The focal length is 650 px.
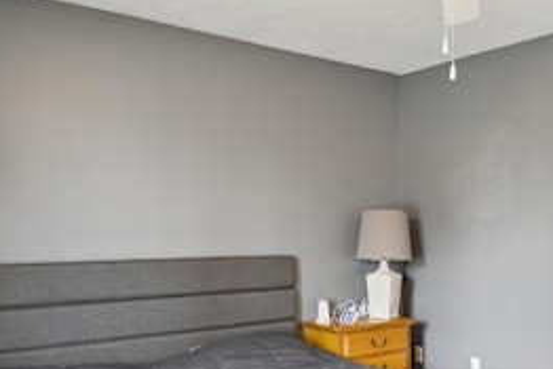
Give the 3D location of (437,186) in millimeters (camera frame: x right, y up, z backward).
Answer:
(1144, -10, -4484)

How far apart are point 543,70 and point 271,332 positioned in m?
2.31

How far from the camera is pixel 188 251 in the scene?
396 centimetres

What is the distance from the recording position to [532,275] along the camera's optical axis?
373 cm

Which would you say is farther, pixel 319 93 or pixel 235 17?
pixel 319 93

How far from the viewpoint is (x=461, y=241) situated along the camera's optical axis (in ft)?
14.0

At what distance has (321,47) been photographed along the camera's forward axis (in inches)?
168

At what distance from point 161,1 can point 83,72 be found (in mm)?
569

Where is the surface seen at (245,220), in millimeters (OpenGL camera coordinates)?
(-167, -233, -4160)

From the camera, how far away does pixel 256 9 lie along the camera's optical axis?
3621mm

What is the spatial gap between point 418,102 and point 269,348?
7.07ft

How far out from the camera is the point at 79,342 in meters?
3.53

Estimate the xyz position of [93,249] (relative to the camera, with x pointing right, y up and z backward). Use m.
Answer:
(-0.93, -0.36, -3.71)

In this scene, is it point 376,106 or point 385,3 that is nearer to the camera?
point 385,3

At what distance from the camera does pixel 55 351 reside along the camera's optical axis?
11.4 ft

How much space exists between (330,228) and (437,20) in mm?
1602

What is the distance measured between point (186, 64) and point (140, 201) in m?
0.85

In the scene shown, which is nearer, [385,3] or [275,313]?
[385,3]

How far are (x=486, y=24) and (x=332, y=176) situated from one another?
1.49 meters

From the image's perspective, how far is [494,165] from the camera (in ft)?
13.2

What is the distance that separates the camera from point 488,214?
4066mm
